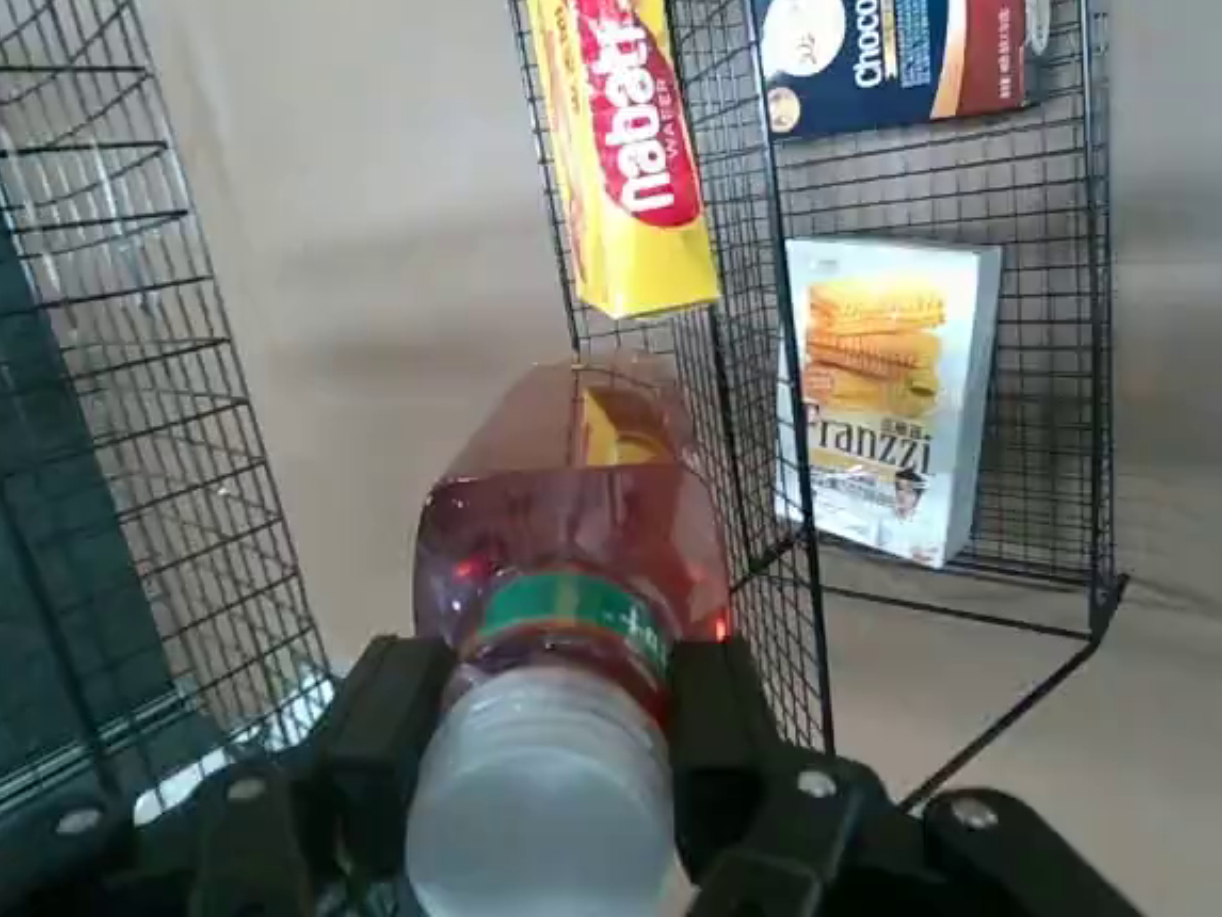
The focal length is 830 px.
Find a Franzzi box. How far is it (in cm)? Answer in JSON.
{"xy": [892, 314], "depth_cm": 39.2}
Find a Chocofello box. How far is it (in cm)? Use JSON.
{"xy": [901, 1], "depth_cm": 33.7}
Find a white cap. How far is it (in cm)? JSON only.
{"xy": [542, 809], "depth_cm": 10.5}
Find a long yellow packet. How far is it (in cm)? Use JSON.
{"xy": [628, 175], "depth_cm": 25.9}
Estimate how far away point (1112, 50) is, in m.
0.348
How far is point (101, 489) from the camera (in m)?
1.462
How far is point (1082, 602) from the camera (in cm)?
42.1
